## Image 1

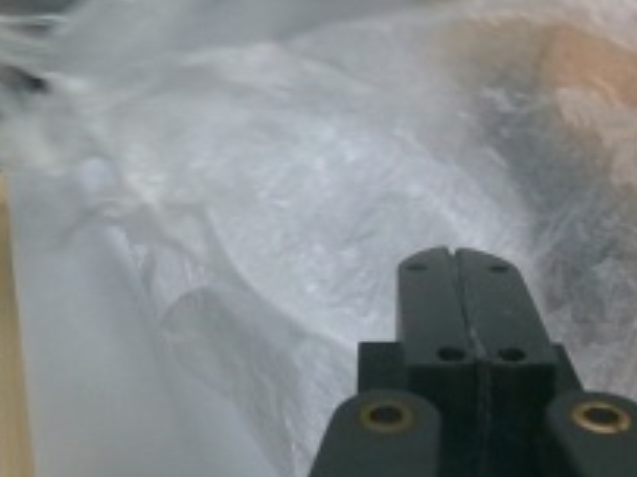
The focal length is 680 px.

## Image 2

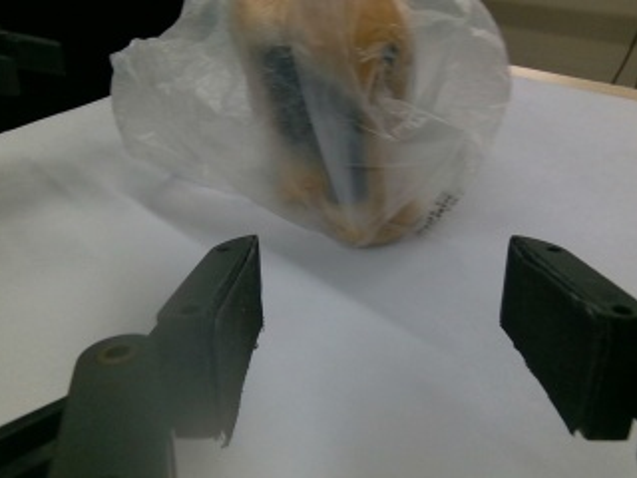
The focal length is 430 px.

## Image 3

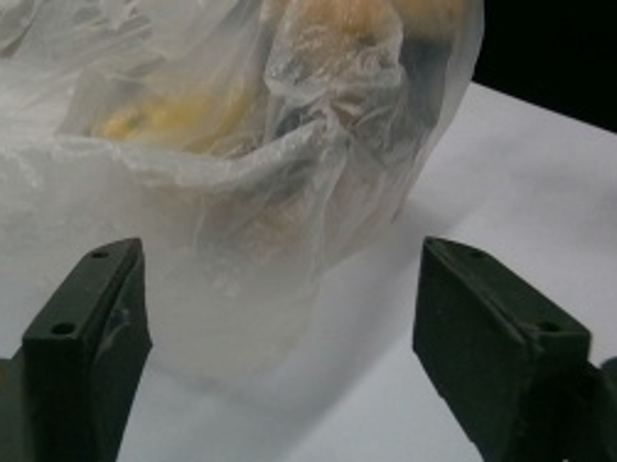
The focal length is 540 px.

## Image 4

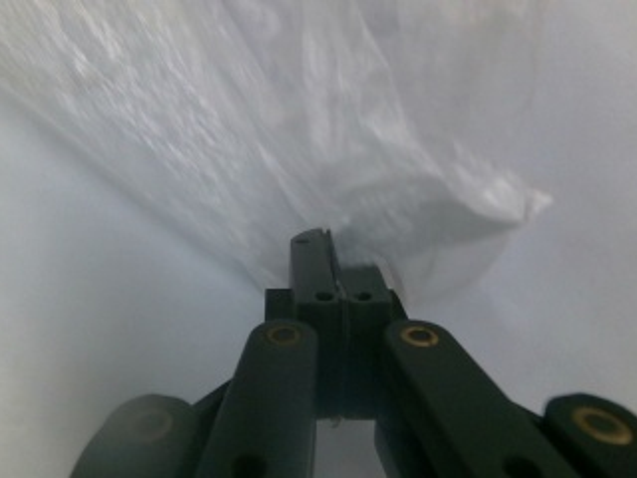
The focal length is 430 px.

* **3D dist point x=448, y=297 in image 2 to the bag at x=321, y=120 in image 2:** 11.5 centimetres.
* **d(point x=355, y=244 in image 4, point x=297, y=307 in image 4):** 5.0 centimetres.
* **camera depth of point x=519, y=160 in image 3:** 48.0 centimetres.
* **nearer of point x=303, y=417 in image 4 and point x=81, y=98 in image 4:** Point x=303, y=417 in image 4.
